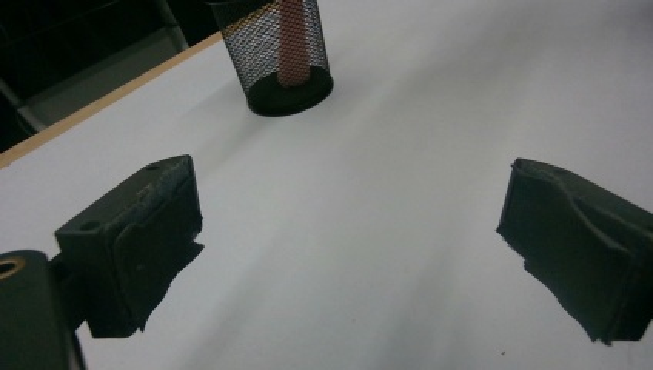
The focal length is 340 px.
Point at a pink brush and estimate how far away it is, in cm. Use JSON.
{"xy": [293, 42], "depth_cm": 27.0}
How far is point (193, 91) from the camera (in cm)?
36.9
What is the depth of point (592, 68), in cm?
25.6
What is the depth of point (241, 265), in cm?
18.3
